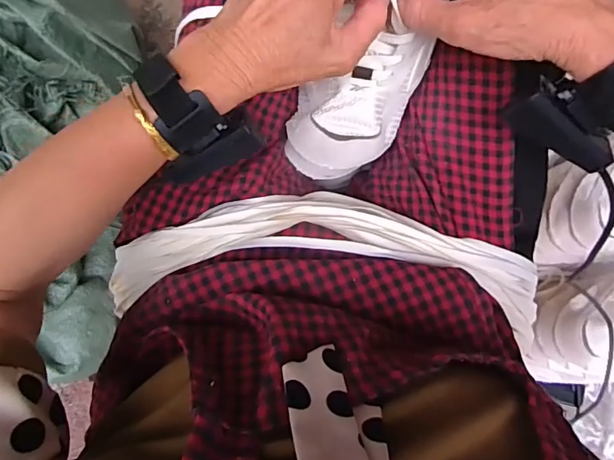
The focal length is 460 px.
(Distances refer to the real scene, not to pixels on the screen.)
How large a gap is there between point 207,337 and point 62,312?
0.443 metres

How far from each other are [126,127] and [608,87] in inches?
10.76

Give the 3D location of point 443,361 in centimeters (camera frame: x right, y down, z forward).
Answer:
(7.5, 7.2, 26.1)

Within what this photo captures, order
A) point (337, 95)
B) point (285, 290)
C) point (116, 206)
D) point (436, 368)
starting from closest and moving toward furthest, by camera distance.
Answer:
point (436, 368), point (116, 206), point (285, 290), point (337, 95)

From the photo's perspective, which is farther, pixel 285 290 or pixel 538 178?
pixel 538 178

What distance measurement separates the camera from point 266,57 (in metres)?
0.275

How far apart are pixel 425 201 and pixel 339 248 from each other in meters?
0.095

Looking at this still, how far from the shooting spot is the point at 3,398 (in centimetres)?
20.6

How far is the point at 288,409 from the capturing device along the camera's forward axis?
22.0cm

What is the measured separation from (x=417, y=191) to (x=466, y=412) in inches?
7.74

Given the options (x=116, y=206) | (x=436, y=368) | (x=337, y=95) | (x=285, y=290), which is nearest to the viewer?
(x=436, y=368)

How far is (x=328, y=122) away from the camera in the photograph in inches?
14.80

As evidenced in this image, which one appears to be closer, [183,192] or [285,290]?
[285,290]

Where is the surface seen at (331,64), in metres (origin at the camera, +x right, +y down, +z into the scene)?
(0.015, -0.102, 0.288)

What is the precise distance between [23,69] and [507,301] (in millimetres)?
595

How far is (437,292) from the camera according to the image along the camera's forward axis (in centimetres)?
33.1

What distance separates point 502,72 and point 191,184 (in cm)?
25.8

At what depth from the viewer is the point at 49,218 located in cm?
26.0

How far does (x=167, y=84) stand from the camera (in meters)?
0.264

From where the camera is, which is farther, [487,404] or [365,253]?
[365,253]

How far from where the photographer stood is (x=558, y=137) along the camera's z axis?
0.320 meters

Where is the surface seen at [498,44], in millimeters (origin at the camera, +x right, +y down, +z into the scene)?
(111, -108, 278)

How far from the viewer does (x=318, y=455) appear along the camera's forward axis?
0.663 ft
